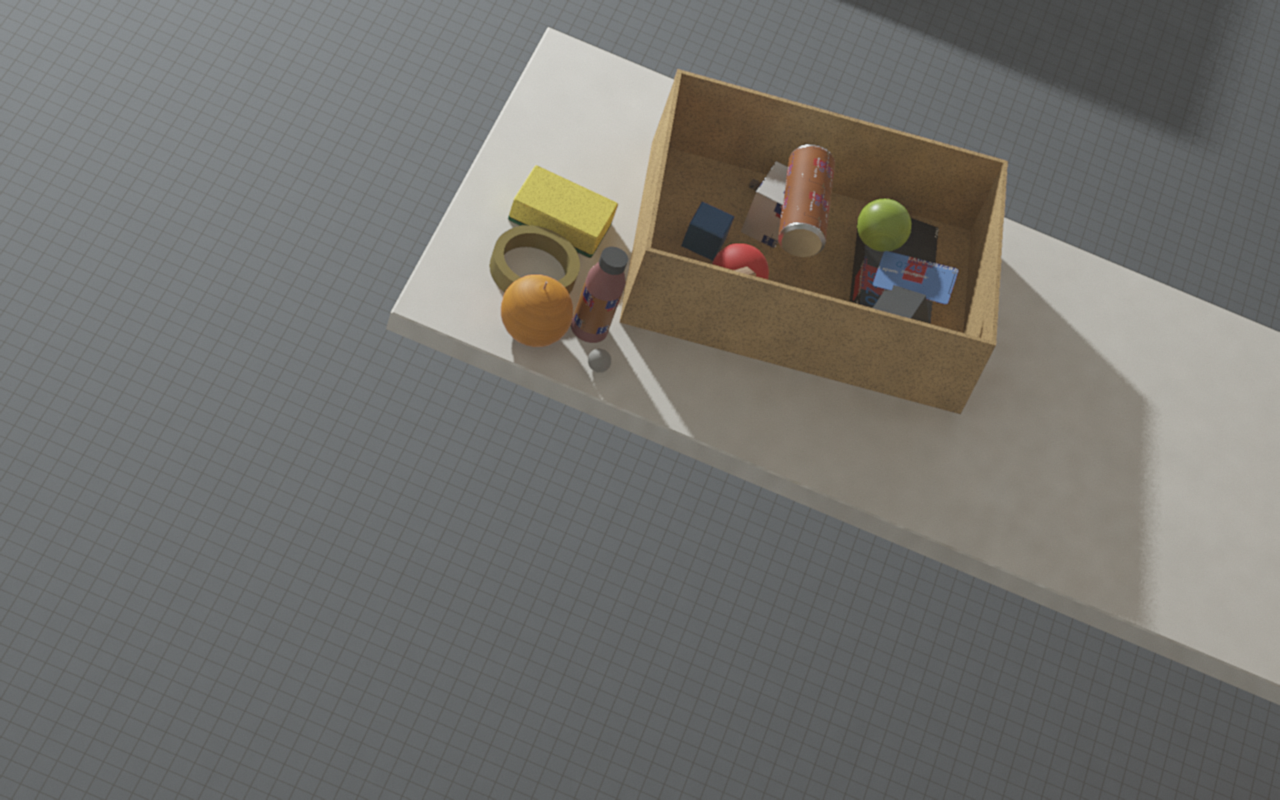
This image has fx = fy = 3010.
<question>Check whether the distance from the camera to the card located at (916, 276) exceeds 4 metres.</question>
<answer>No.</answer>
<question>Depth comparison between pixel (691, 62) and pixel (637, 731): which is farther?</question>
<answer>Pixel (691, 62).</answer>
<question>From the camera, how far is the box located at (767, 208)?</question>
<answer>Roughly 3.45 metres.</answer>
<question>If you stretched a string from pixel (691, 62) straight to the box located at (767, 208), how long would it be?</question>
<answer>Roughly 1.40 metres.</answer>
<question>Checking: how far is the card located at (916, 276) from the ball located at (599, 360)?</question>
<answer>Roughly 0.38 metres.</answer>
<question>How far is the ball located at (599, 360) from where the picture was taken?</question>
<answer>Roughly 3.27 metres.</answer>
<question>distance from pixel (1239, 422) to the cube located at (707, 231)?</question>
<answer>Roughly 0.66 metres.</answer>
<question>What is the distance between pixel (803, 339) and pixel (637, 731), measured point to point?</question>
<answer>Roughly 0.80 metres.</answer>
